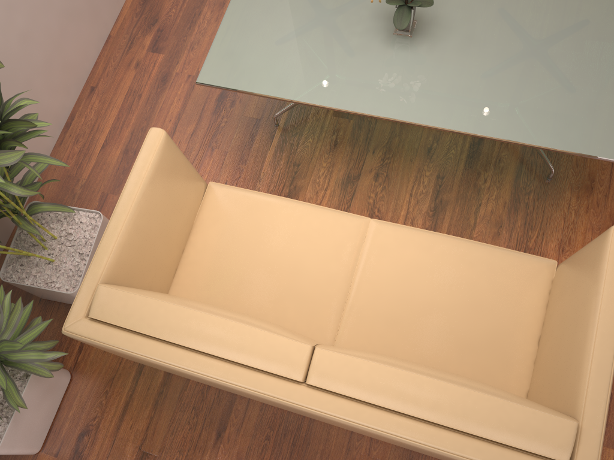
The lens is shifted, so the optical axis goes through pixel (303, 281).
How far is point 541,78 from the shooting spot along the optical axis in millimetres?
2173

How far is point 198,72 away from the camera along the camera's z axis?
10.2ft

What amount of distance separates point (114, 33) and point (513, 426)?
3195 millimetres

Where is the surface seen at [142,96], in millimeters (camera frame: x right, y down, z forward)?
(-948, -1091, 3123)

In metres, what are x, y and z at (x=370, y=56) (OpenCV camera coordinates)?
(0.29, -0.99, 2.32)

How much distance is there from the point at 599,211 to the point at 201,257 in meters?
1.90

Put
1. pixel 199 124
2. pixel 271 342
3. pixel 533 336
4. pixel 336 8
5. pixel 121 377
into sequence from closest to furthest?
pixel 271 342, pixel 533 336, pixel 336 8, pixel 121 377, pixel 199 124

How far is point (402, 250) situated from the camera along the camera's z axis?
2.17m

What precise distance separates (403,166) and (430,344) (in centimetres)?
110

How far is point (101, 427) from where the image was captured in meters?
2.55

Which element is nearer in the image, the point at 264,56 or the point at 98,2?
the point at 264,56

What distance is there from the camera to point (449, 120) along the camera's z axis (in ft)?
7.12

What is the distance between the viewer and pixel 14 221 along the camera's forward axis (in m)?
2.40

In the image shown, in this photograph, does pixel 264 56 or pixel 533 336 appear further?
pixel 264 56

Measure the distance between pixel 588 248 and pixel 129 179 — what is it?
168 cm

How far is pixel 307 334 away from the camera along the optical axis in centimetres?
214

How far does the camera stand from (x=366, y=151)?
2.81m

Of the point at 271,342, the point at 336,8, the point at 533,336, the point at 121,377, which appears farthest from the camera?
the point at 121,377

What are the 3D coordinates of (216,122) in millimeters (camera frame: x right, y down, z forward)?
(-488, -900, 2996)

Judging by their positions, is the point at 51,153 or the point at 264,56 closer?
the point at 264,56

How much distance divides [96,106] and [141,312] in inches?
74.5

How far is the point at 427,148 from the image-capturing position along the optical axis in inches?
109

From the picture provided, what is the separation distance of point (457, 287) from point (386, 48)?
3.60 feet
